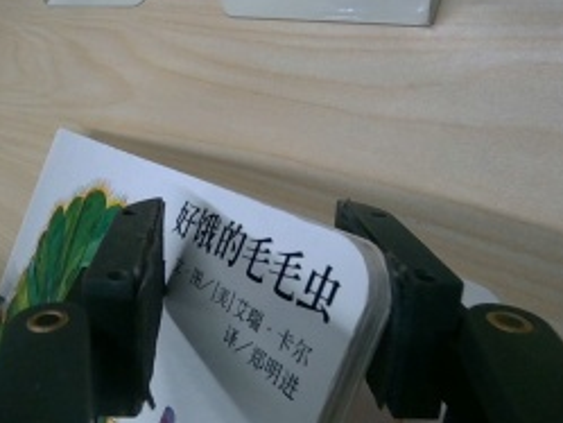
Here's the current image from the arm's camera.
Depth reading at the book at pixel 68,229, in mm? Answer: 165 mm.
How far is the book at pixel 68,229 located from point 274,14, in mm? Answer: 106 mm.
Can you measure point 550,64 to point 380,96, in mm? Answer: 42 mm.
